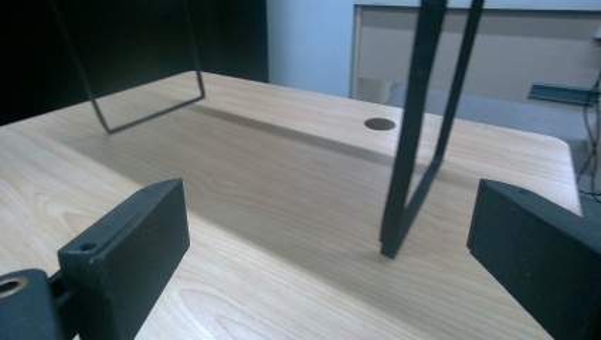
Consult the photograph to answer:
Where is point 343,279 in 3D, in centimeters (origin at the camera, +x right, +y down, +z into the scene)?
(4.2, 10.5, 29.3)

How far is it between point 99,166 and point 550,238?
0.577 metres

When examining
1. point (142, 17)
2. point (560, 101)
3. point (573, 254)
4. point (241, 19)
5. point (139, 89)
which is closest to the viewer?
point (573, 254)

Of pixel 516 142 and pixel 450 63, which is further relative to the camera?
pixel 450 63

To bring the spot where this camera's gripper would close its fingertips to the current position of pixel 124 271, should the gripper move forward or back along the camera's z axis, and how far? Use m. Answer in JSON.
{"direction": "back", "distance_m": 0.047}

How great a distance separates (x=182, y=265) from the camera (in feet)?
1.025

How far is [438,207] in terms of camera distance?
1.254 feet

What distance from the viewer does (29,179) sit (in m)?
0.467

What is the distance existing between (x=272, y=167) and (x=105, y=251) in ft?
1.376

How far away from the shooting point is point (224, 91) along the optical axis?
2.745 ft

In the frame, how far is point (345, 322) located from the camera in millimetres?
255

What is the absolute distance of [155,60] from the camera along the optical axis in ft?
3.914

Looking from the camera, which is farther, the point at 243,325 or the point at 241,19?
the point at 241,19

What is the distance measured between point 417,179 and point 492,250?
1.212 feet

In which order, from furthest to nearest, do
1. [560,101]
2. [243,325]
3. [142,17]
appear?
[560,101] > [142,17] > [243,325]

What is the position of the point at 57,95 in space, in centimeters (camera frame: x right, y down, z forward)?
(-77.1, -23.6, 97.1)

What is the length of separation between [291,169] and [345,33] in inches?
57.75

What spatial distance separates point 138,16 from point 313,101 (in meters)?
0.807

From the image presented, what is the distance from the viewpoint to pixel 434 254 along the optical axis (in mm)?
318

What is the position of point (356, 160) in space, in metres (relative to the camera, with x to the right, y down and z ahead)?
(0.090, -0.014, 0.492)

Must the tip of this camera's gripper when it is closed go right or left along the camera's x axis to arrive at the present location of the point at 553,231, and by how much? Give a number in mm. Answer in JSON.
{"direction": "right", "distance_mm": 49}

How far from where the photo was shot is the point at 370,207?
38.8cm

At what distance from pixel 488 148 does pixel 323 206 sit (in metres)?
0.321

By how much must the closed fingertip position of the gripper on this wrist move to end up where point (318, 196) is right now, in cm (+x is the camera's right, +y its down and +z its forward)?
(1.5, 2.9, 30.0)

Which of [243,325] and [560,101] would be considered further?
[560,101]

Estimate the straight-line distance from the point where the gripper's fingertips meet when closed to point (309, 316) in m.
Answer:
0.190

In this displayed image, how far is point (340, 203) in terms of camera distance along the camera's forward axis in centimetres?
39.7
